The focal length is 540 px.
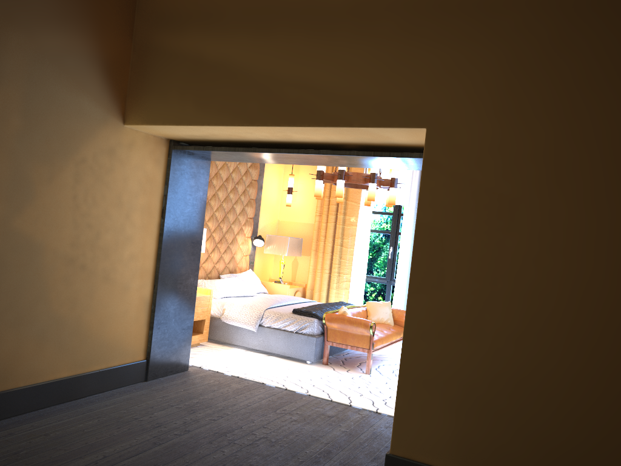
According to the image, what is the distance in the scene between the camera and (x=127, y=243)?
453cm

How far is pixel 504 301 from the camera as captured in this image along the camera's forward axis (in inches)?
120

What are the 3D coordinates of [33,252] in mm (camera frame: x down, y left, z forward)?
(54, 1934, 3749)

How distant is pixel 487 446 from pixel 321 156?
7.84 ft

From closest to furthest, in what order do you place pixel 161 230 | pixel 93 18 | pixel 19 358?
pixel 19 358
pixel 93 18
pixel 161 230

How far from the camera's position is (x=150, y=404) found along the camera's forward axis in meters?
4.28

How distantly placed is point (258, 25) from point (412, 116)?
4.48 ft

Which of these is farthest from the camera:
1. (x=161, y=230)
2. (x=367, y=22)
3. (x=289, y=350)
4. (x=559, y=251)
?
(x=289, y=350)

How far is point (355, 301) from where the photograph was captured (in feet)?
27.6

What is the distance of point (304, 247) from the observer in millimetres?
8976

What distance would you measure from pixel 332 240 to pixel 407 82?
5303 mm

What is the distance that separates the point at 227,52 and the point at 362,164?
4.56ft

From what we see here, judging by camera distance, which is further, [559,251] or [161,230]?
[161,230]

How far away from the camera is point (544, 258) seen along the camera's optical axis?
2965mm

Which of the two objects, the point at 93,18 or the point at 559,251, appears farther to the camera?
the point at 93,18

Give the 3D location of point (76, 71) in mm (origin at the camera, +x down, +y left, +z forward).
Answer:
(-1252, 1703, 3906)

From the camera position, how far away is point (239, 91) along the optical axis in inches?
153

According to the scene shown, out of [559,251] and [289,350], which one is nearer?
[559,251]

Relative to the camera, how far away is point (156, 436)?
12.0 ft

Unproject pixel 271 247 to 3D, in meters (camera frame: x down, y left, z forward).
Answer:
(0.06, 0.62, 8.45)

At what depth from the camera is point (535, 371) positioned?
2963 millimetres

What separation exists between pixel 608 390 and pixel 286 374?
3.39m

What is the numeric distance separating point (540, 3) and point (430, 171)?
1.10m
